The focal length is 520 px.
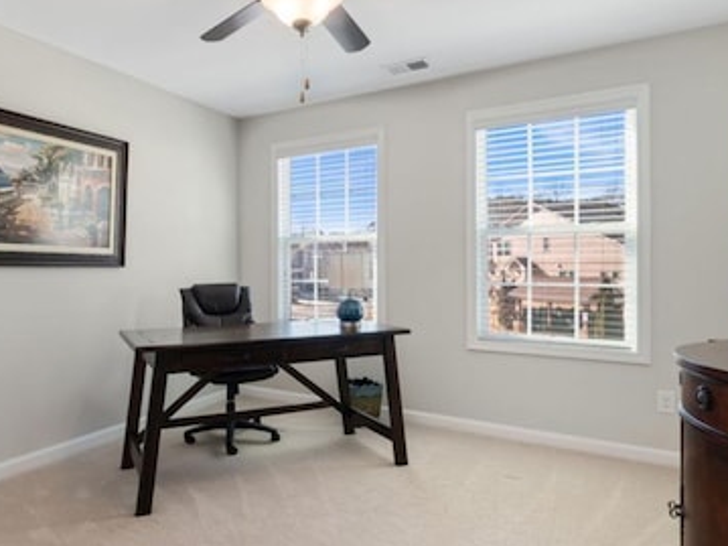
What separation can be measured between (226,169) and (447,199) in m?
1.85

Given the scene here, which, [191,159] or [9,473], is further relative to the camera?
[191,159]

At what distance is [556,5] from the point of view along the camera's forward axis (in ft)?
9.23

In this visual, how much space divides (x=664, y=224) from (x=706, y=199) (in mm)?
222

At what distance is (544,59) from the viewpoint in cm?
356

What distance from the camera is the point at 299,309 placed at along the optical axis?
4.41 m

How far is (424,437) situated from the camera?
362 cm

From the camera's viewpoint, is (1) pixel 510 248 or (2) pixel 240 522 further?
(1) pixel 510 248

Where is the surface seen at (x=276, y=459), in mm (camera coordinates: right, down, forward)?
(-538, 1100, 3062)

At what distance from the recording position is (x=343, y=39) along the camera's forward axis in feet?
7.67

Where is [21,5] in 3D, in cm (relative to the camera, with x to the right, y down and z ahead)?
(-170, -133, 230)

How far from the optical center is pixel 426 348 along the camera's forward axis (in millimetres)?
3904

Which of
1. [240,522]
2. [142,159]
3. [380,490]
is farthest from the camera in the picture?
[142,159]

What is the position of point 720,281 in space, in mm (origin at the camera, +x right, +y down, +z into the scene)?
(1859, 39, 3260)

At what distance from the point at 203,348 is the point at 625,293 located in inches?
99.2

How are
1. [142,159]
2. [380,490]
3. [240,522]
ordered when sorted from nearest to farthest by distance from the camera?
[240,522] → [380,490] → [142,159]

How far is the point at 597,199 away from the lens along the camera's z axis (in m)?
3.54

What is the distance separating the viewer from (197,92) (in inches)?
147

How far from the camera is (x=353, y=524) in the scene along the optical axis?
2.36m

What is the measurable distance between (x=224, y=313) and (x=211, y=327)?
0.30 metres

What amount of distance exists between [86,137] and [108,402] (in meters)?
1.72

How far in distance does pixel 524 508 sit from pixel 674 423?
47.7 inches

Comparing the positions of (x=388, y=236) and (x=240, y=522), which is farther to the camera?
(x=388, y=236)
